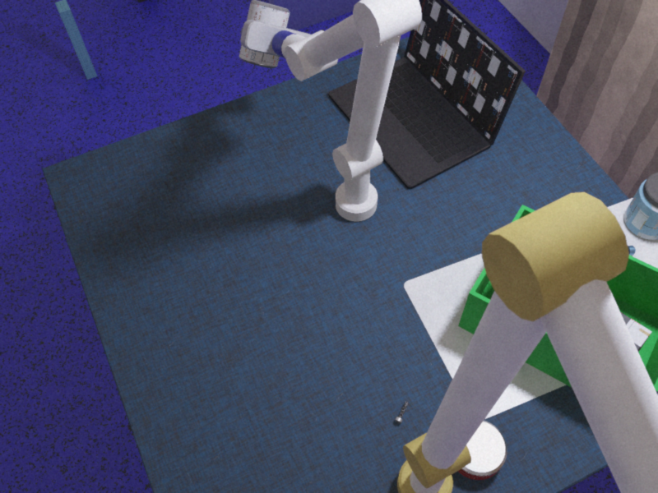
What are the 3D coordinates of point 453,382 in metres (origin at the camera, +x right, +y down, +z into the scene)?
(0.118, 0.129, 0.654)

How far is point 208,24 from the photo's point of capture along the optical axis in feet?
8.592

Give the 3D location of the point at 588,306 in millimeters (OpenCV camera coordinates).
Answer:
(158, 36, 418)

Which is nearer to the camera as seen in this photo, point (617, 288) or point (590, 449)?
point (590, 449)

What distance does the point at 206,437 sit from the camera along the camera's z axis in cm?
108.4

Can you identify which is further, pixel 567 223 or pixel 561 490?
pixel 561 490

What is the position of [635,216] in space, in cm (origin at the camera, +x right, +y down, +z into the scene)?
(55.3, -5.4, 124.2)

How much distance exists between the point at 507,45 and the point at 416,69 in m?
1.191

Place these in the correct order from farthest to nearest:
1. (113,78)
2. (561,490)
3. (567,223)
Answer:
1. (113,78)
2. (561,490)
3. (567,223)

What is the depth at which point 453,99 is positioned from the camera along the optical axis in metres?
1.423

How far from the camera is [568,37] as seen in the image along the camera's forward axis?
180.4cm

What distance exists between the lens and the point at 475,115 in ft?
4.535

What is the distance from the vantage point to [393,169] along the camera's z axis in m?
1.350

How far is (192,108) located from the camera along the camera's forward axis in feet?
7.839

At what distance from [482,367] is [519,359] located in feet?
0.131

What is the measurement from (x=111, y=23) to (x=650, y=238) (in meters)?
2.144

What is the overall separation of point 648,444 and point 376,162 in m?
0.812

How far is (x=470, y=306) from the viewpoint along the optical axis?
3.634ft

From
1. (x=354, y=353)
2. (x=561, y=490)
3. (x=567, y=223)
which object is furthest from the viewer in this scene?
(x=354, y=353)

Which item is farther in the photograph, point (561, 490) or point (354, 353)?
point (354, 353)

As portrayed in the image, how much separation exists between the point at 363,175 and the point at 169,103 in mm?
1396

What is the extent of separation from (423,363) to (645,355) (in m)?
0.367

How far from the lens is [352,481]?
41.13 inches
